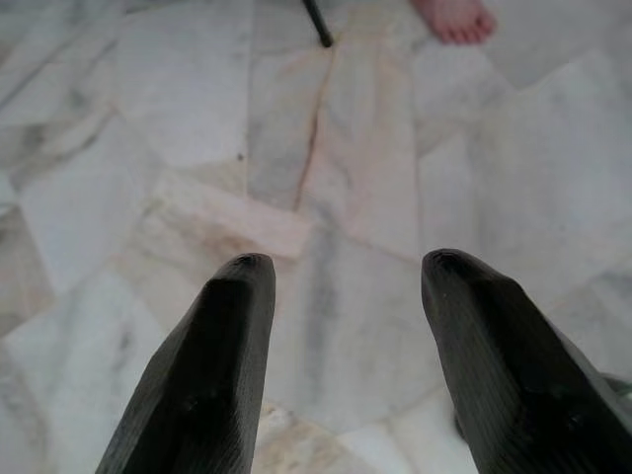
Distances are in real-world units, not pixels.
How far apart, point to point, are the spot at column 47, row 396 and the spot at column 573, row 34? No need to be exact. ~50 in
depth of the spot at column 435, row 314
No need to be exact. ~4 in
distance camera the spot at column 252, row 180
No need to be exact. ~31 in
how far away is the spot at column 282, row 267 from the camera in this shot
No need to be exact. ~28 in
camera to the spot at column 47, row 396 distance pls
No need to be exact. ~31 in
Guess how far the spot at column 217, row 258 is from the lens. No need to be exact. ~30 in
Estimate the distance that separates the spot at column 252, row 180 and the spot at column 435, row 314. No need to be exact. ~28 in
